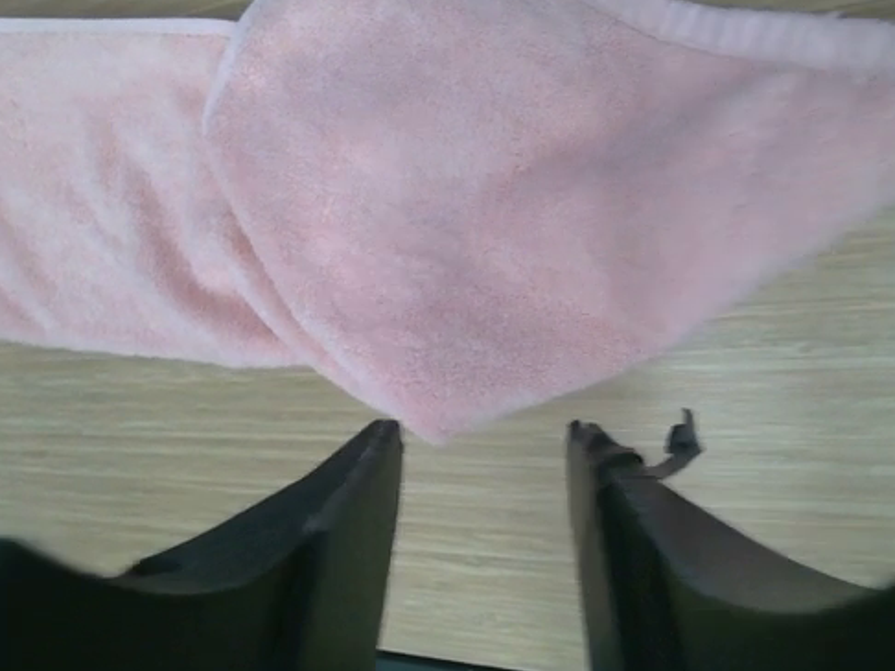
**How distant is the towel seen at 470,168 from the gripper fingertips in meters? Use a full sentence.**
The distance from the fingertips to the towel is 0.189 metres.

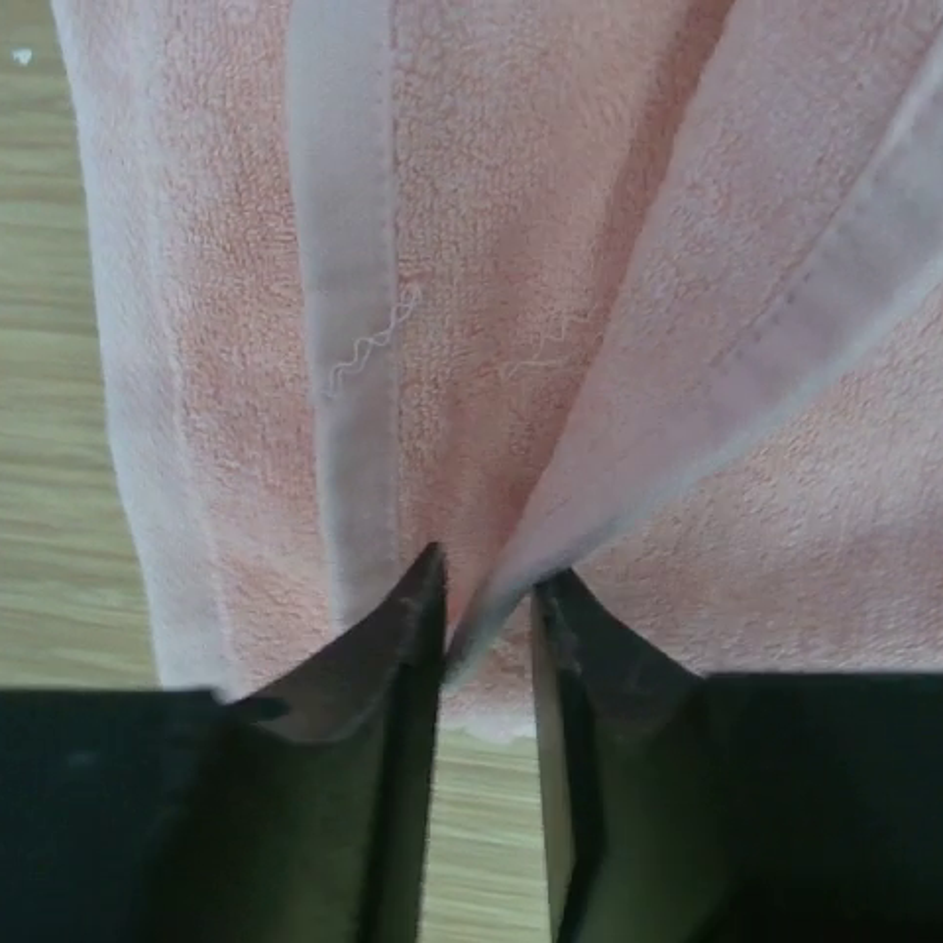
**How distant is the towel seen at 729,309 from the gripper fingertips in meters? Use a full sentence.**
The distance from the fingertips to the towel seen at 729,309 is 0.065 metres.

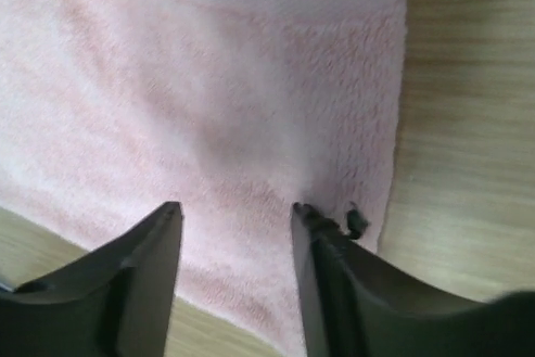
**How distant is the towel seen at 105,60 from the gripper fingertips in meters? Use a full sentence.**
The distance from the fingertips to the towel is 0.073 metres.

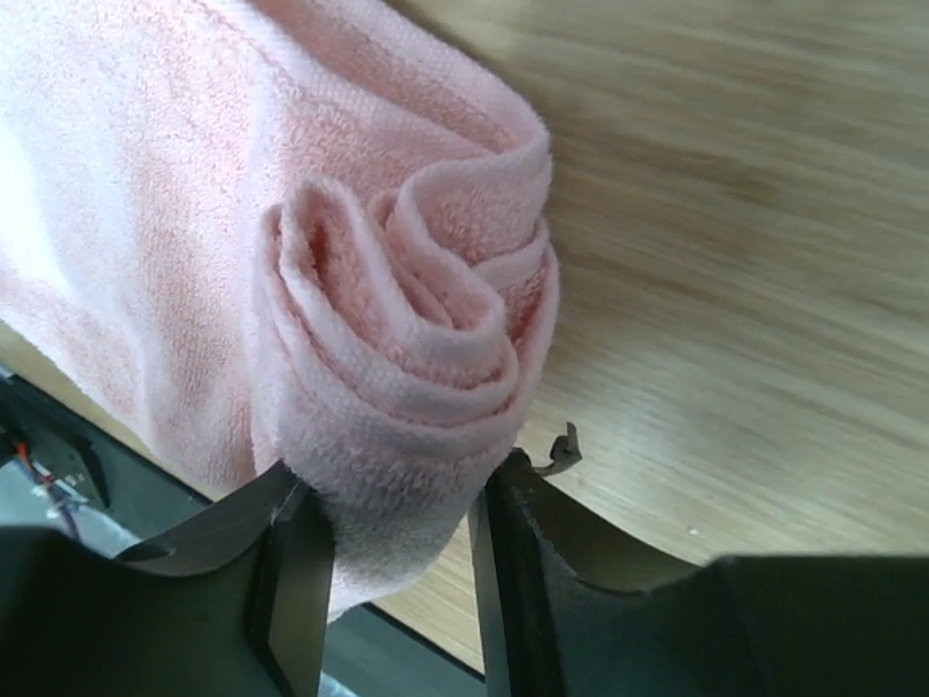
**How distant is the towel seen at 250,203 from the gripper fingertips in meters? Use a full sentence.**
The distance from the fingertips to the towel is 0.065 metres.

